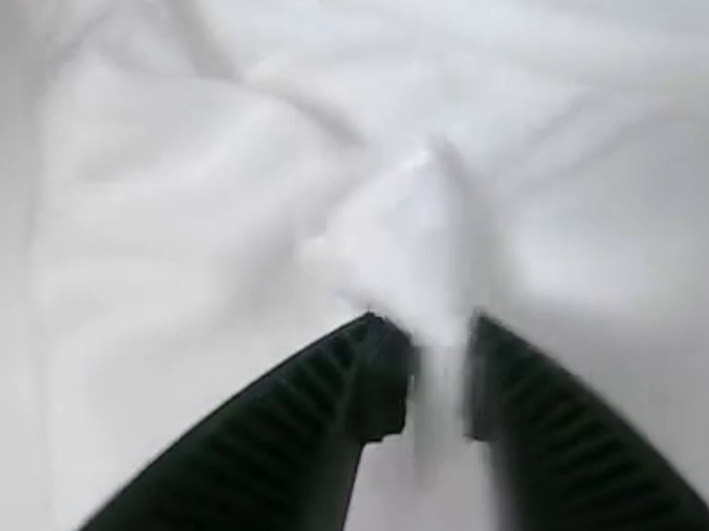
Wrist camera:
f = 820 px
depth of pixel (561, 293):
15cm
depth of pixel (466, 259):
14cm
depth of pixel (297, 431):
11cm
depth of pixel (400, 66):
13cm
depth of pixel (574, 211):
14cm
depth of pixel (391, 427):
13cm
